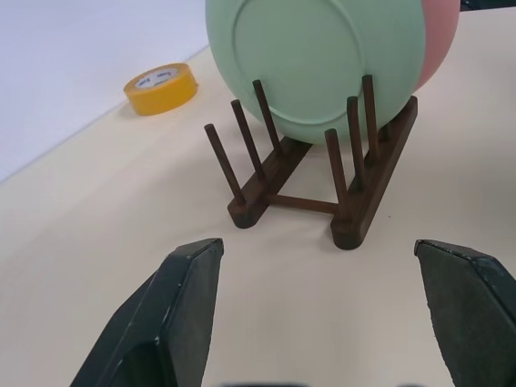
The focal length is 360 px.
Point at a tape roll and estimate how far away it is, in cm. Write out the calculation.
Position in the image: (160, 87)
Edges: (131, 103), (193, 75)
Apparent span = √((193 - 131)² + (103 - 75)²) = 68 px
Real span ≈ 10.3 cm
Depth = focal length · real span / apparent span = 360 · 10.3 / 68 = 54.5 cm
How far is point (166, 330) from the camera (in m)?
0.06
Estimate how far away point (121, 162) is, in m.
0.45
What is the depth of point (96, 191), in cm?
40.9
